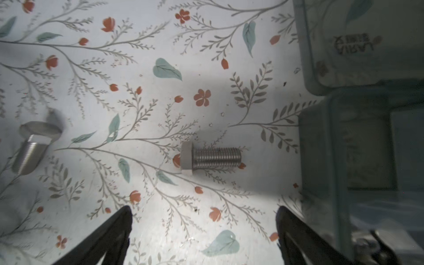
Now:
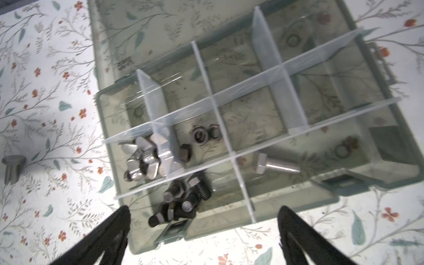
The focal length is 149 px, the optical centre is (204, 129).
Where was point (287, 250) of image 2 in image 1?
on the gripper
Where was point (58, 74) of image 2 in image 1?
[167, 9]
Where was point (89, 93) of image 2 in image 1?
[225, 65]
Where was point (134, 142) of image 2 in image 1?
hidden
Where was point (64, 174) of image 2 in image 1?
[136, 193]
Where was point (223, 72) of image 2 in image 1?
out of view
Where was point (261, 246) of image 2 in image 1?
out of view
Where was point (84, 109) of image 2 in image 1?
[207, 92]
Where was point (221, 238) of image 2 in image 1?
out of view
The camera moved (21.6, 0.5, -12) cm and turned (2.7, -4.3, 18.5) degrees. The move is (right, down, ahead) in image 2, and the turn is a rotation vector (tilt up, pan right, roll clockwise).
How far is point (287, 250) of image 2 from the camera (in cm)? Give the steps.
In image 1: it moves with the camera, so can't triangulate
Depth ~ 8.6 cm
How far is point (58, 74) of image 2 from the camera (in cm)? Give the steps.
In image 1: (167, 9)
Lens distortion: small, but non-square pixels can throw off triangulation
Depth ~ 28.2 cm
